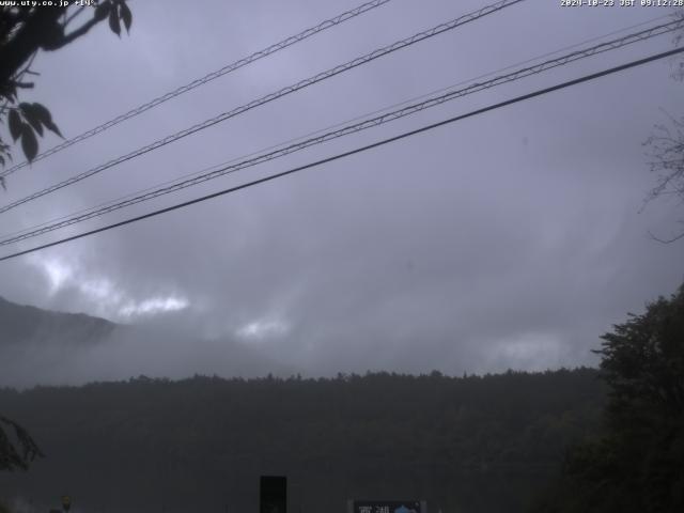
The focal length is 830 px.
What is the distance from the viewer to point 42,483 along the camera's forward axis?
62.7m

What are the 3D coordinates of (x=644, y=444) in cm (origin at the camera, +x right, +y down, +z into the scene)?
(739, 457, 2034)

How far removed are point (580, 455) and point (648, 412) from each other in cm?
299

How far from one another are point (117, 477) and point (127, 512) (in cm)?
3877

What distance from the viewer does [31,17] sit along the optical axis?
333cm

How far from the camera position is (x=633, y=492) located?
20.3 m

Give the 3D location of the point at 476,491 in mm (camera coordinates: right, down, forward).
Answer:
(9073, 15869, 56438)

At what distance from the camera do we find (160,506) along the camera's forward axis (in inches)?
1676

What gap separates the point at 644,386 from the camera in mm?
24531

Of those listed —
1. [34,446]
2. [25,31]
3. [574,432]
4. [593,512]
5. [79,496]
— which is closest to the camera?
[25,31]

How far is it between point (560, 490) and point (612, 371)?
419 cm

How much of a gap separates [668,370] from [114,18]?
889 inches

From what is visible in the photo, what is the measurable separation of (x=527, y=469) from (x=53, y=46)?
252 feet

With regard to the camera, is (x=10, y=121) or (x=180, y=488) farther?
(x=180, y=488)

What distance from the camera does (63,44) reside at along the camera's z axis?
3391 millimetres

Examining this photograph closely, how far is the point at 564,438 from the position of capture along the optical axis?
252 ft

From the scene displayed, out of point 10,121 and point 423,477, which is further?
point 423,477

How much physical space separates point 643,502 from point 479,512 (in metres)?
20.8

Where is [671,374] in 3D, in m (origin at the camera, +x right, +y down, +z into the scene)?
(9.21, 3.30, 23.30)

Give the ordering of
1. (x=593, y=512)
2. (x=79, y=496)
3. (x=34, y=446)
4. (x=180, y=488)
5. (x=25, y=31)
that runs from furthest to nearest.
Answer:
1. (x=180, y=488)
2. (x=79, y=496)
3. (x=593, y=512)
4. (x=34, y=446)
5. (x=25, y=31)

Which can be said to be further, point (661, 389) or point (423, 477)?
point (423, 477)

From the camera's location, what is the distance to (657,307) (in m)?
26.7

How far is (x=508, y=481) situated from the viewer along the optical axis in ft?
215
